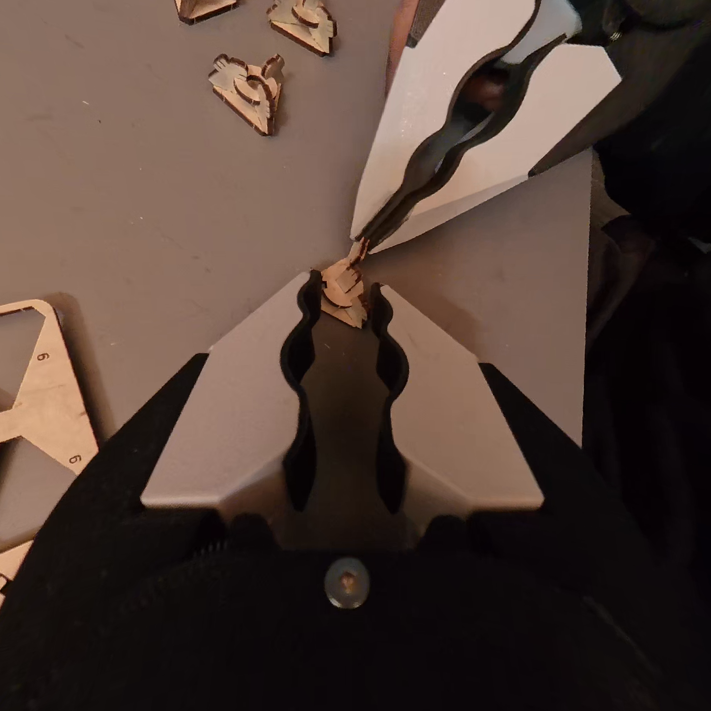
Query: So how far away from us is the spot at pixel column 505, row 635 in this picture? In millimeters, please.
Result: 49 millimeters
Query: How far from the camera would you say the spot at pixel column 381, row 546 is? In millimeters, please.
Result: 147 millimeters
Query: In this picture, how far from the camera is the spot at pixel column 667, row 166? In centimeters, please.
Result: 27 centimeters
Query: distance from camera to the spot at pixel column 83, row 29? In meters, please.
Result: 0.13 meters
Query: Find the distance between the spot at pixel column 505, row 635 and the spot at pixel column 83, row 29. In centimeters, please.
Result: 21 centimeters
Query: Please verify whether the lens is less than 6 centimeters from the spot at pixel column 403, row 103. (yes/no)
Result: No
